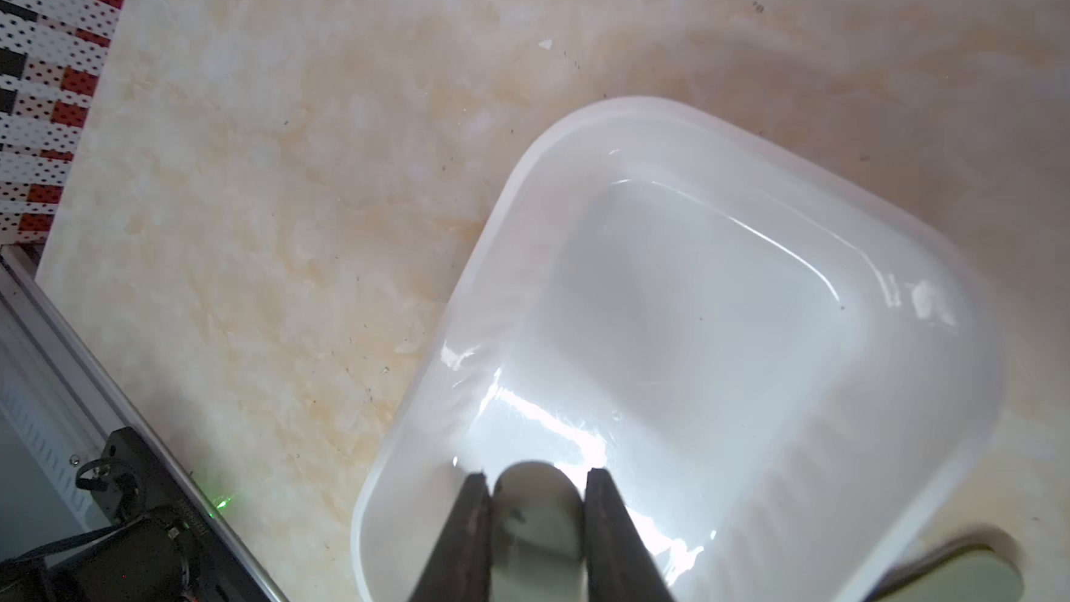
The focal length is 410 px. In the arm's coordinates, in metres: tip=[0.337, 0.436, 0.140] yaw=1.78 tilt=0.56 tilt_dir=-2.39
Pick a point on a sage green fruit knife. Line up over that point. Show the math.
Sage green fruit knife: at (537, 523)
Where the gripper would land: (532, 507)
Offset right in the image ≈ 0.004 m
Offset up in the image ≈ 0.003 m
Image right, in the arm's axes = (cos(yaw), sin(yaw)) = (cos(1.78), sin(1.78)) = (-0.208, 0.978)
Image up, in the arm's axes = (-sin(yaw), cos(yaw)) = (-0.978, -0.208)
Move = offset right · image right + offset up · image up = 0.004 · (-0.208, 0.978) + 0.003 · (-0.978, -0.208) = (-0.004, 0.003) m
New position = tip + move = (0.337, 0.436) + (-0.004, 0.003) = (0.333, 0.439) m
Length of the move = √((-0.004)² + 0.003²) = 0.005 m
Already lined up (within 0.02 m)? 0.005 < 0.02, so yes
